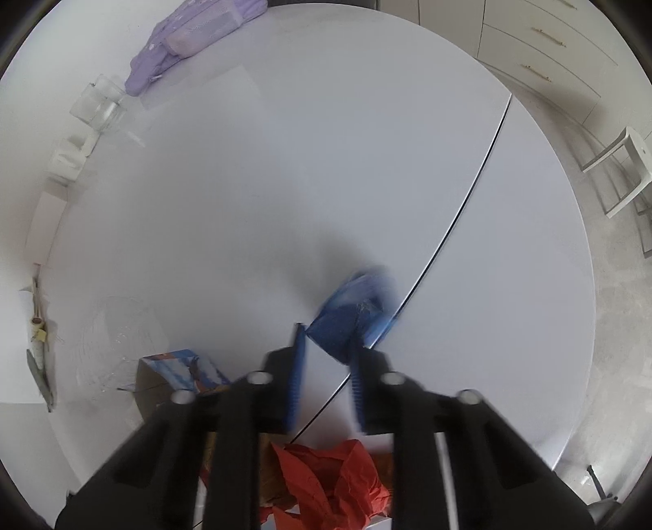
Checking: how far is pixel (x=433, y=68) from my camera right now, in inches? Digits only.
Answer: 6.8
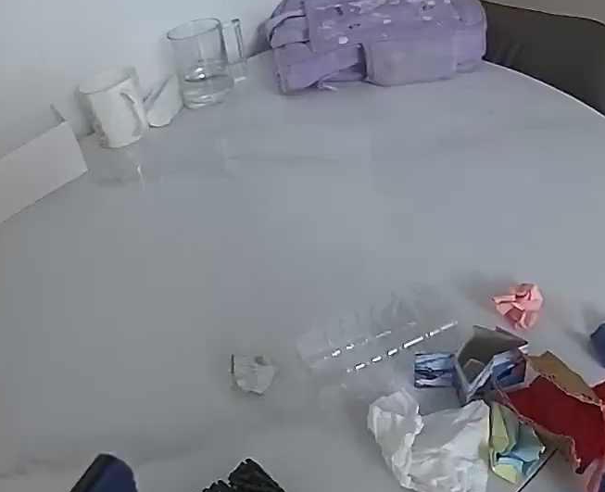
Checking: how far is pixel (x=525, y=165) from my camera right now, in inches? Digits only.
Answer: 25.9
